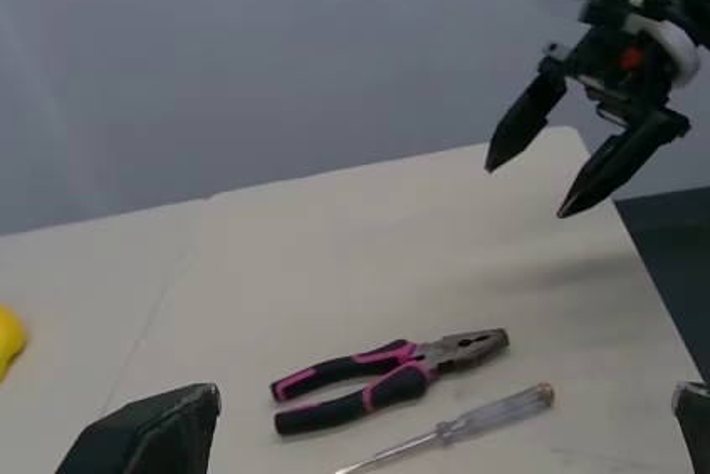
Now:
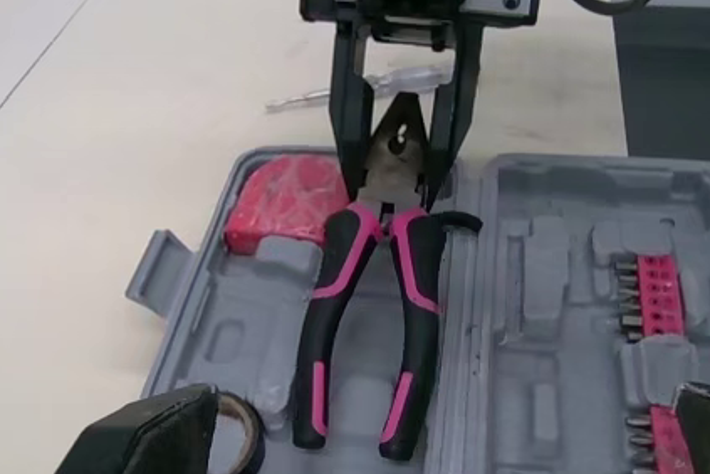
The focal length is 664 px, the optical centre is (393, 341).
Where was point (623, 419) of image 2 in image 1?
out of view
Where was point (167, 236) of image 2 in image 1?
out of view
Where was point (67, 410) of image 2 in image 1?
out of view
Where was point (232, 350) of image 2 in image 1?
out of view
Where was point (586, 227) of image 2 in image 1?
out of view
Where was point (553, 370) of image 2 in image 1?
out of view
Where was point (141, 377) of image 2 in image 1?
out of view
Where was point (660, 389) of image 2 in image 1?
out of view
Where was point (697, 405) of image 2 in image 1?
on the gripper
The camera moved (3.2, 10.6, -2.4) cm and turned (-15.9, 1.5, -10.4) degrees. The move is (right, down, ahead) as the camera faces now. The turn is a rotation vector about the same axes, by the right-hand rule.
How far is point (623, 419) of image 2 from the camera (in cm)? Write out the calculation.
Same point in image 1: out of view, so can't triangulate
Estimated depth ≈ 25.4 cm
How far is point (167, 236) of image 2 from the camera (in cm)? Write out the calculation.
Same point in image 1: out of view, so can't triangulate
Estimated depth ≈ 29.0 cm
